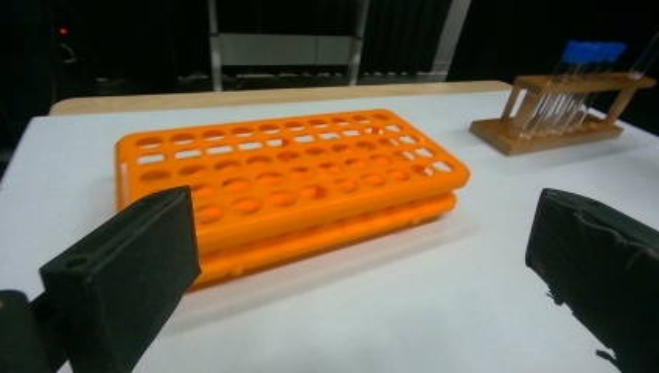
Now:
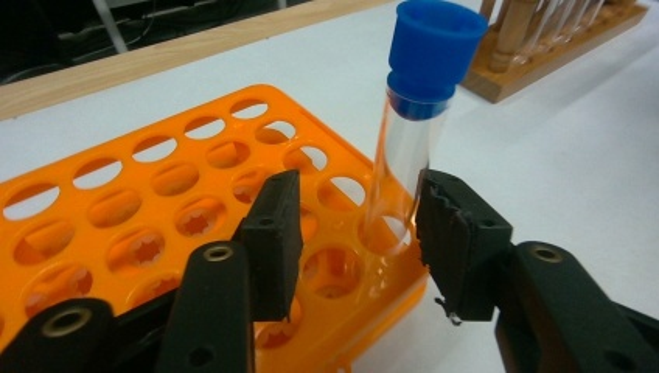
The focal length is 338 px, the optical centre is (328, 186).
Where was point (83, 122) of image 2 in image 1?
[269, 116]
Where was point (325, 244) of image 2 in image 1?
[417, 163]
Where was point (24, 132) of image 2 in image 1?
[239, 114]
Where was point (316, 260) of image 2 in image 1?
[412, 168]
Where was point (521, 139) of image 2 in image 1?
[519, 175]
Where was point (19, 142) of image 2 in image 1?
[238, 118]
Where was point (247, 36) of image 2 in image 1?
[353, 96]
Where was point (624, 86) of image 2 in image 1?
[593, 166]
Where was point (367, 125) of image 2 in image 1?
hidden
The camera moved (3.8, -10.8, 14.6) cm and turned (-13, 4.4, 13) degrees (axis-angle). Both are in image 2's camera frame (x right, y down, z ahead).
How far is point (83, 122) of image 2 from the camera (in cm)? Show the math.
Match in image 1: (269, 116)
Lens distortion: small
Corrected for the turn = (269, 116) rotated by (13, -4.4, -13) degrees = (212, 49)
Disparity in x = 212 - 83 = 129 px
Pixels from centre = 212 - 328 = -116 px
Depth = (focal length × move right - pixels from centre × move ahead) / disparity = (338 × 3.8 - (-116) × 14.6) / 129 = (1284.4 - (-1693.6)) / 129 = 2978 / 129 = 23.1 cm
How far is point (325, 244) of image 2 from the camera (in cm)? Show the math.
Match in image 1: (417, 163)
Lens distortion: small
Corrected for the turn = (417, 163) rotated by (13, -4.4, -13) degrees = (377, 68)
Disparity in y = 68 - 244 = -176 px
Pixels from centre = 68 - 186 = -118 px
Depth = (focal length × move down - pixels from centre × move ahead) / disparity = (338 × (-10.8) - (-118) × 14.6) / (-176) = (-3650.4 - (-1722.8)) / (-176) = -1927.6 / (-176) = 11.0 cm
